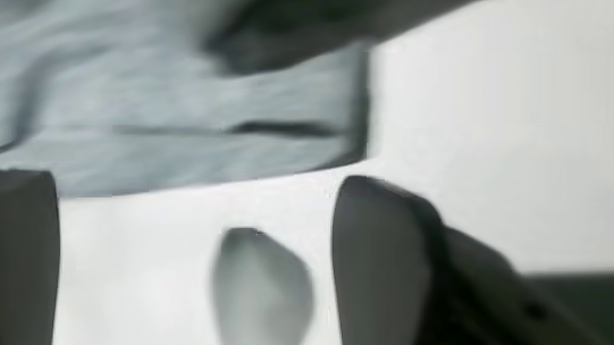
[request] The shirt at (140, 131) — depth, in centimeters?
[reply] About 20.0 centimeters from the camera.
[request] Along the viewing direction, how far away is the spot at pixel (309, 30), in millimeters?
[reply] 190 millimeters or so.
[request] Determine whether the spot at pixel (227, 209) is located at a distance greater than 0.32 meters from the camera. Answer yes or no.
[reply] no
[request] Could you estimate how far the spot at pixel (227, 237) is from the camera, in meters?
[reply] 0.196 meters, roughly.
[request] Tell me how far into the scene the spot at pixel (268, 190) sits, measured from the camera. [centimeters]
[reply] Roughly 19.4 centimeters from the viewpoint.
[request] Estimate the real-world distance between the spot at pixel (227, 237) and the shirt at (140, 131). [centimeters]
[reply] Estimated: 4.5 centimeters.
